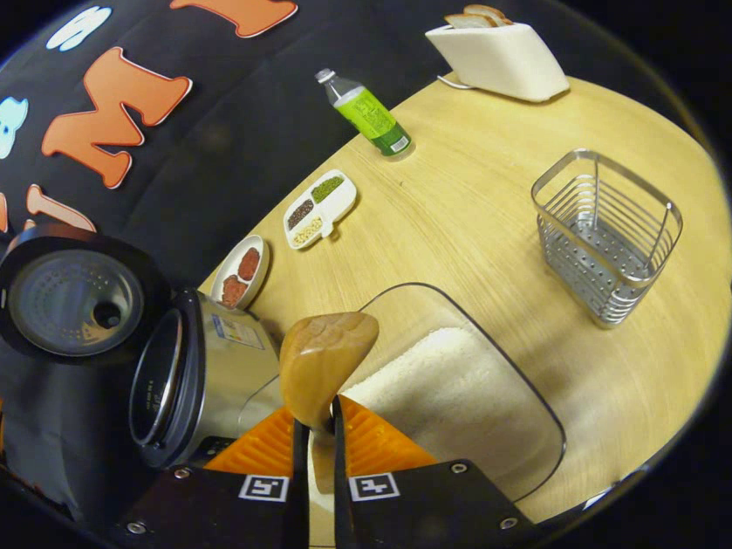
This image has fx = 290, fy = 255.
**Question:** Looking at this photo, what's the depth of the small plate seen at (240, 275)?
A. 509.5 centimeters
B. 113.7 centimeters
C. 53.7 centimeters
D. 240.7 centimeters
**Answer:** C

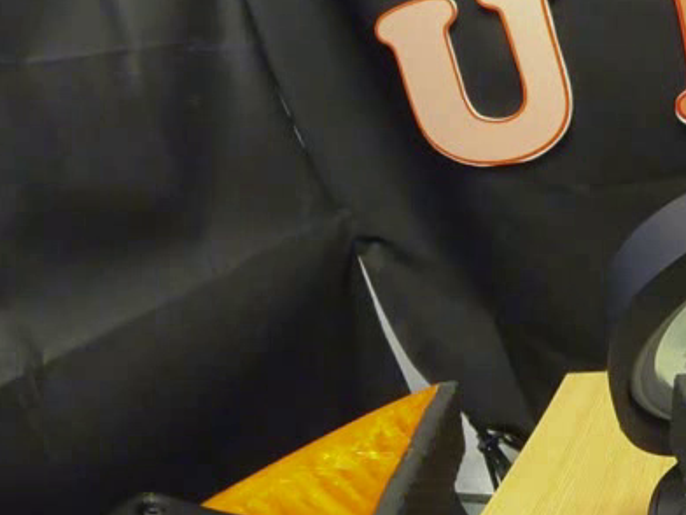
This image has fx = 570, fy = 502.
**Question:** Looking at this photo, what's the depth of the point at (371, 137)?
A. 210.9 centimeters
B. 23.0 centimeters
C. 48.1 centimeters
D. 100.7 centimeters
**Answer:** D

